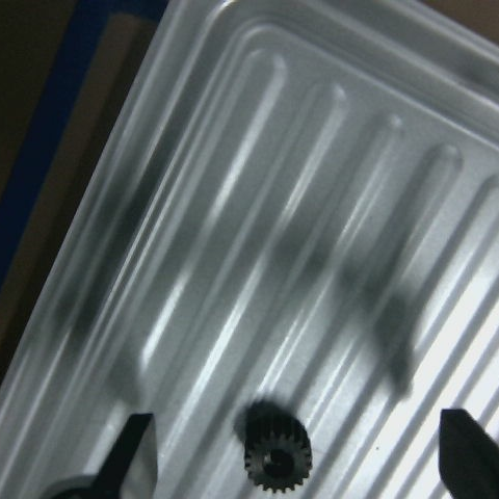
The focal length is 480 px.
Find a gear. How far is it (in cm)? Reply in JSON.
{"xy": [279, 452], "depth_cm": 15.4}
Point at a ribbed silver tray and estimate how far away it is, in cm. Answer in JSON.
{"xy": [332, 224], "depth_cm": 15.1}
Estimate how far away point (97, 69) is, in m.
0.142
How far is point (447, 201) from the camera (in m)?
0.150
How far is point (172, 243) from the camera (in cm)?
15.1
